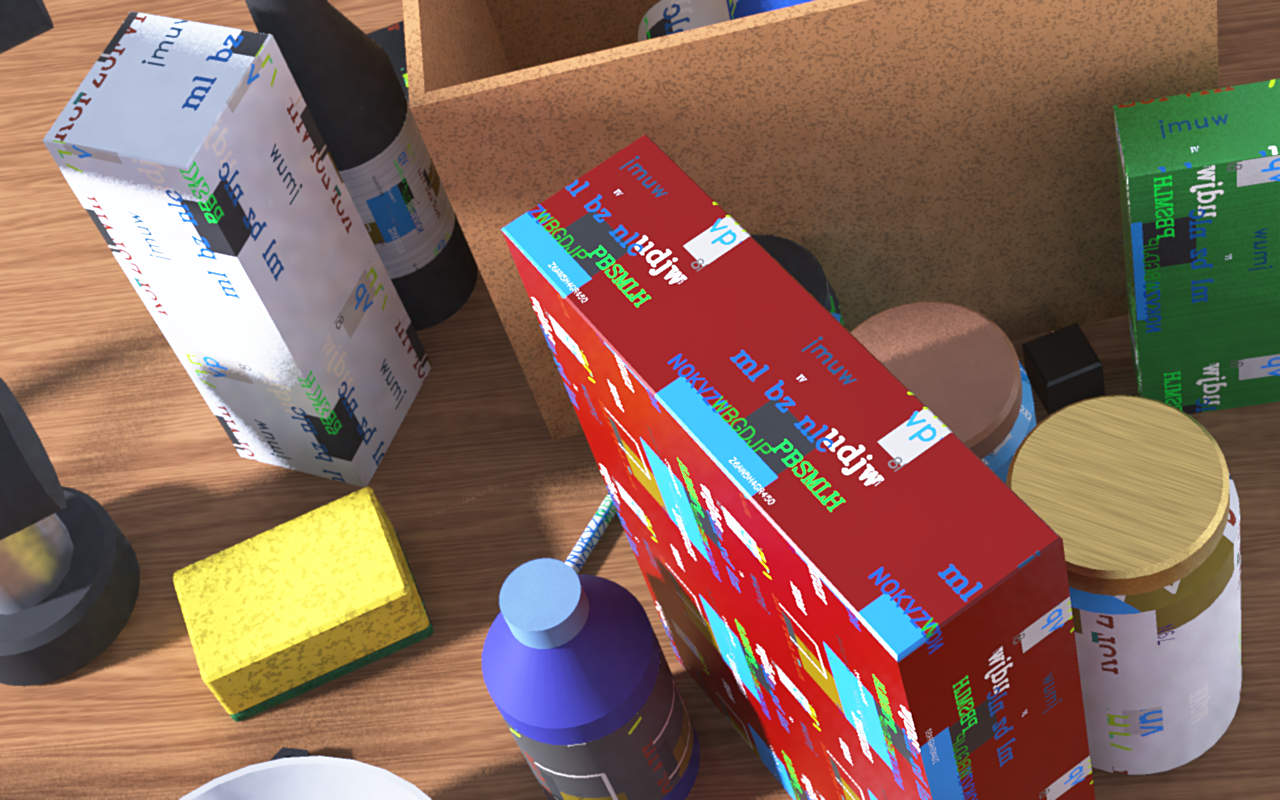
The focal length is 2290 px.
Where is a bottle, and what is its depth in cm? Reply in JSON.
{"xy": [588, 688], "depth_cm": 82.8}
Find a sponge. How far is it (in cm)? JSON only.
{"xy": [301, 605], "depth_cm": 95.5}
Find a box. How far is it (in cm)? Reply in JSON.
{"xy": [803, 509], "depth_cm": 63.7}
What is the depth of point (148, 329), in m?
1.117
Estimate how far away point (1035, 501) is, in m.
0.781
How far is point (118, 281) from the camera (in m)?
1.141
